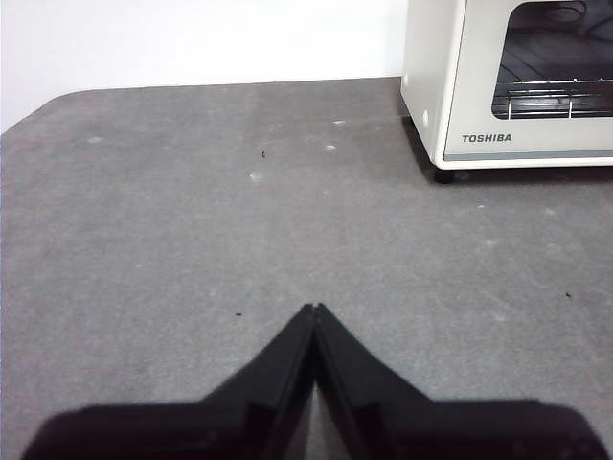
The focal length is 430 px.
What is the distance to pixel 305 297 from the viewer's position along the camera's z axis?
29.2 cm

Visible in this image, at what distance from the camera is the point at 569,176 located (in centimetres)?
41.6

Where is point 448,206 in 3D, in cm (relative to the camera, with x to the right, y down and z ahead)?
(11.8, -2.1, 38.0)

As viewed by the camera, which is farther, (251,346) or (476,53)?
(476,53)

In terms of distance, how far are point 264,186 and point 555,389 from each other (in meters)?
0.28

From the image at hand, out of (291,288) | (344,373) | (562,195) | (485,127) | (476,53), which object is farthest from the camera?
(562,195)

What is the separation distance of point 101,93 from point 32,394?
0.56 metres

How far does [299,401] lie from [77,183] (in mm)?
417

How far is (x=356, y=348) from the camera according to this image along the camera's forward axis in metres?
0.10

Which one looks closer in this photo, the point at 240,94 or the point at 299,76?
the point at 240,94

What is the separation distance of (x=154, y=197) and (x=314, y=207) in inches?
5.91

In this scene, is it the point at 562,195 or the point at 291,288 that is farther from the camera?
the point at 562,195

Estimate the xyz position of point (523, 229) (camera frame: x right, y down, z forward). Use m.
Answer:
(0.167, -0.001, 0.348)

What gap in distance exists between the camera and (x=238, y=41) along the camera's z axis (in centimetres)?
66.2

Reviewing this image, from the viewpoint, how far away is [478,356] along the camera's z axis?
249mm

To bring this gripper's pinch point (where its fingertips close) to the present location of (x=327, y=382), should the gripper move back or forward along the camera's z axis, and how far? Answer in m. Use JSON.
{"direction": "back", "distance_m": 0.025}

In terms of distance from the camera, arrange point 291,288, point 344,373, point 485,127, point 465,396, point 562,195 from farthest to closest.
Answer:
point 562,195 → point 485,127 → point 291,288 → point 465,396 → point 344,373

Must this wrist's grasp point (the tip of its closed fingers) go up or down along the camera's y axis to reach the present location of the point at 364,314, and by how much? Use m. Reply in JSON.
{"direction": "down", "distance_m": 0.024}

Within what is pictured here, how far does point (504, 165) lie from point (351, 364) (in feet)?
1.12

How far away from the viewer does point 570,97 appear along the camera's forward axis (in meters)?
0.35

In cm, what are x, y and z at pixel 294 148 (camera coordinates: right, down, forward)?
(-2.1, -9.3, 48.9)

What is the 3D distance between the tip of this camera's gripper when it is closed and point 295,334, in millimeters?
17

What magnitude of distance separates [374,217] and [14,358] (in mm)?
269

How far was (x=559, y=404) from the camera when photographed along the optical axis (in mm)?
223

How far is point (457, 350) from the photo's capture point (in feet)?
0.83

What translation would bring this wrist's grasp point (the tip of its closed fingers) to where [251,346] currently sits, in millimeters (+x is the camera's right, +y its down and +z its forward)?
(-38, 39, 136)

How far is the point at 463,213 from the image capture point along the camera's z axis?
14.59 inches
